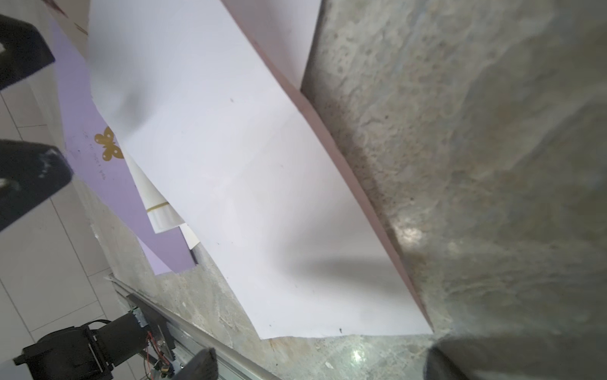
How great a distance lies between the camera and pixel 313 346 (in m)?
0.14

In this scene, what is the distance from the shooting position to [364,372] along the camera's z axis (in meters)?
0.12

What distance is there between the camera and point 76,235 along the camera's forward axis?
631 mm

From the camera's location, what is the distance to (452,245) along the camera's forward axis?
7.4 centimetres

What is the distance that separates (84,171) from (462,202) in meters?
0.26

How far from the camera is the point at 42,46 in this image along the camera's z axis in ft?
0.45

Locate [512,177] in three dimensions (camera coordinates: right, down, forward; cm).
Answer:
(5.1, -0.3, 6.1)

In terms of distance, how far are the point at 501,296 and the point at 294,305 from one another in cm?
9.2

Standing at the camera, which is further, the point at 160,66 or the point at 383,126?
the point at 160,66

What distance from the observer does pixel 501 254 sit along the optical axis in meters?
0.07

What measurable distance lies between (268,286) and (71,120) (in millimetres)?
207

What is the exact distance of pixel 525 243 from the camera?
6.2 centimetres

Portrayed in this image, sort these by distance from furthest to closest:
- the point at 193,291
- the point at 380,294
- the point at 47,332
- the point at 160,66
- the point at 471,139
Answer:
1. the point at 47,332
2. the point at 193,291
3. the point at 160,66
4. the point at 380,294
5. the point at 471,139

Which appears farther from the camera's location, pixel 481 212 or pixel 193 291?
pixel 193 291

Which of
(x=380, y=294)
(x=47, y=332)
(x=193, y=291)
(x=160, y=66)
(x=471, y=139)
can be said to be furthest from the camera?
(x=47, y=332)

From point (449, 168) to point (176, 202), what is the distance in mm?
143

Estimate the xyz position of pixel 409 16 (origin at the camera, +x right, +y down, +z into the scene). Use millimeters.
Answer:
(27, -40, 68)

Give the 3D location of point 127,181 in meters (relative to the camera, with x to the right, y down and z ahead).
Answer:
(-0.137, -0.005, 0.209)

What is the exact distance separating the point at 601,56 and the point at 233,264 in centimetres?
15.4

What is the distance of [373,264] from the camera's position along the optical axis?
0.09 m

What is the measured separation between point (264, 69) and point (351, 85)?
3.0cm

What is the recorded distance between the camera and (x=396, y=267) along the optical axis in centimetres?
8.6
